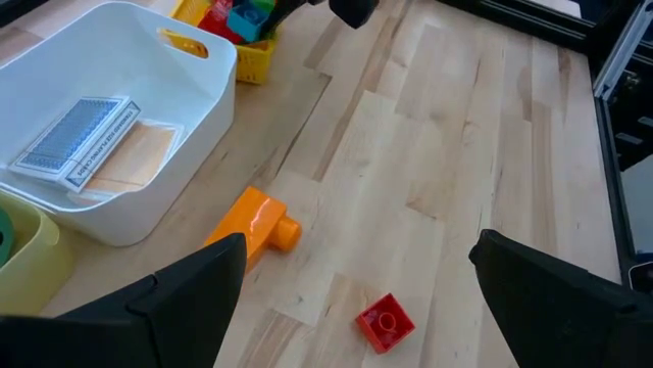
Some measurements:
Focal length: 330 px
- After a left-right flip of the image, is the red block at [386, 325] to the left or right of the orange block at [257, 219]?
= left
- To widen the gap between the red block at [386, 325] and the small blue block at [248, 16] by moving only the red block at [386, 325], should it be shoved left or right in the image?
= right
